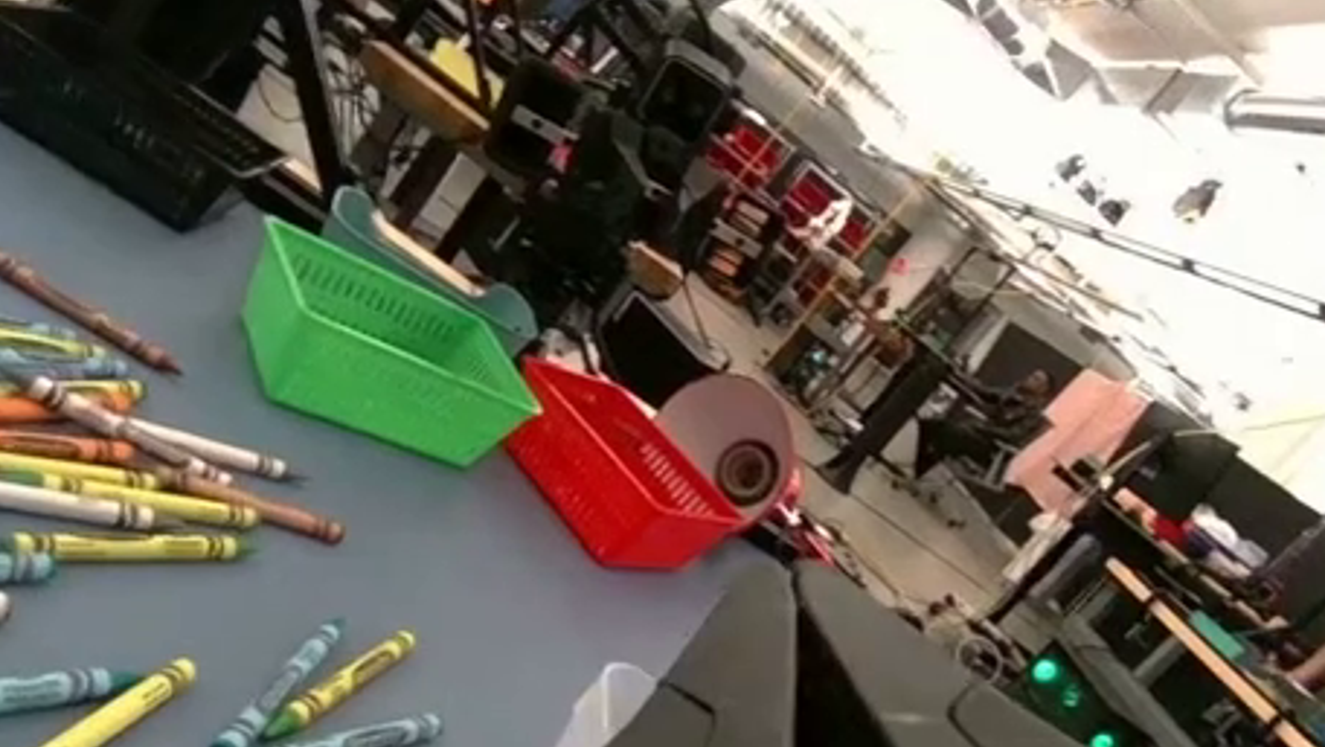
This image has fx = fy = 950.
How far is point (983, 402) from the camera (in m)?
3.761
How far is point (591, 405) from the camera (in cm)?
68.5
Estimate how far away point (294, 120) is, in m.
0.815
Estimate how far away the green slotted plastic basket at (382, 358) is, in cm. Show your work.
Actual span ≈ 15.8 cm
Edges: (247, 296), (518, 423)
Span in pixels = sqrt((518 - 247)^2 + (423 - 296)^2) = 299 px
Depth = focal length * actual span / span in pixels = 950 * 15.8 / 299 = 50.2 cm
